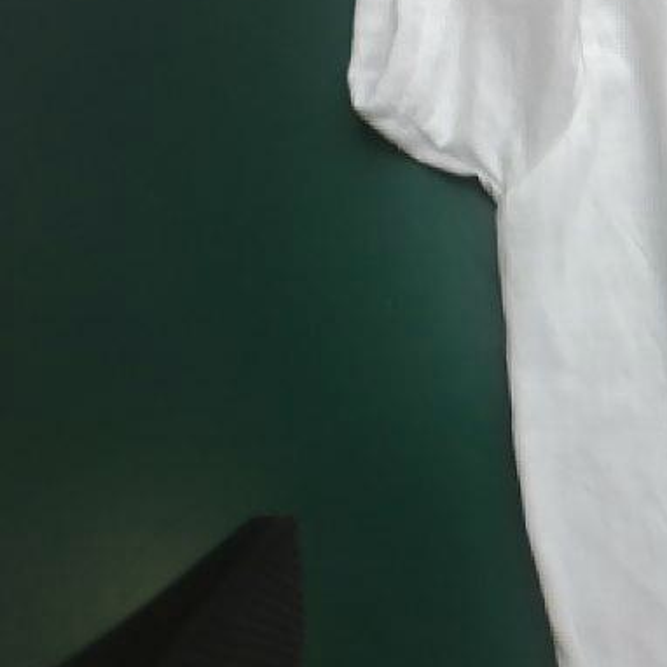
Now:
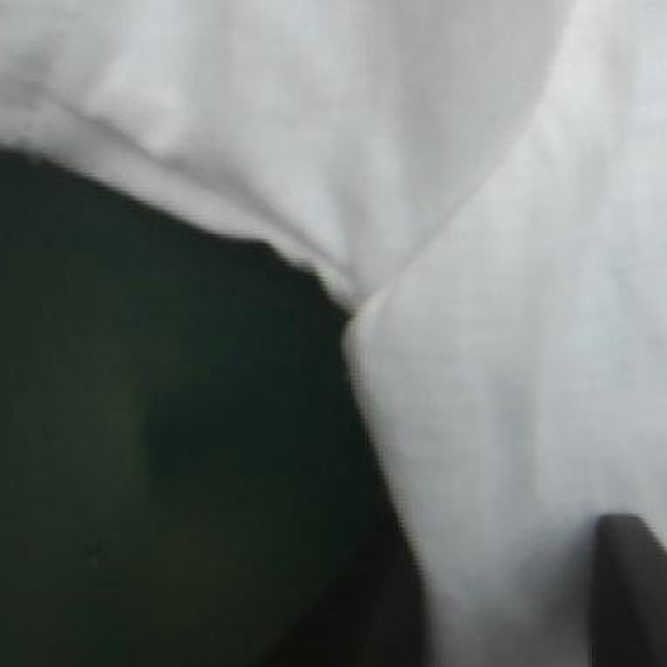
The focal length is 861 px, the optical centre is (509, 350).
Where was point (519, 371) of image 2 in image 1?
[563, 221]
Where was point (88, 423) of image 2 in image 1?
[409, 231]
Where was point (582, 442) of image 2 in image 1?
[585, 250]
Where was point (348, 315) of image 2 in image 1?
[498, 203]
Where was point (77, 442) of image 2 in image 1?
[405, 238]
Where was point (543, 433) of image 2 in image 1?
[571, 246]
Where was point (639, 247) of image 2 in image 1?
[607, 182]
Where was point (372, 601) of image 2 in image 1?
on the gripper
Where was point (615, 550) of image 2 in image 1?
on the gripper
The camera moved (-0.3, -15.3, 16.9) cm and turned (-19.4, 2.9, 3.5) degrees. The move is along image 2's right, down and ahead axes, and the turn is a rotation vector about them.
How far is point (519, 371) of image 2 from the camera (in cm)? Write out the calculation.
Same point in image 1: (563, 221)
Lens distortion: small
Without the rotation = (563, 221) rotated by (19.4, -2.9, -3.5) degrees = (504, -108)
Shift in y = -108 − 371 = -479 px
Pixels from centre = -108 − 350 = -458 px
Depth = (focal length × move down − pixels from centre × move ahead) / shift = (861 × (-15.3) − (-458) × 16.9) / (-479) = (-13173.3 − (-7740.2)) / (-479) = -5433.1 / (-479) = 11.3 cm
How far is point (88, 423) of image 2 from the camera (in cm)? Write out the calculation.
Same point in image 1: (409, 231)
Lens distortion: small
Without the rotation = (409, 231) rotated by (19.4, -2.9, -3.5) degrees = (332, -87)
Shift in y = -87 − 423 = -510 px
Pixels from centre = -87 − 350 = -437 px
Depth = (focal length × move down − pixels from centre × move ahead) / shift = (861 × (-15.3) − (-437) × 16.9) / (-510) = (-13173.3 − (-7385.3)) / (-510) = -5788 / (-510) = 11.3 cm
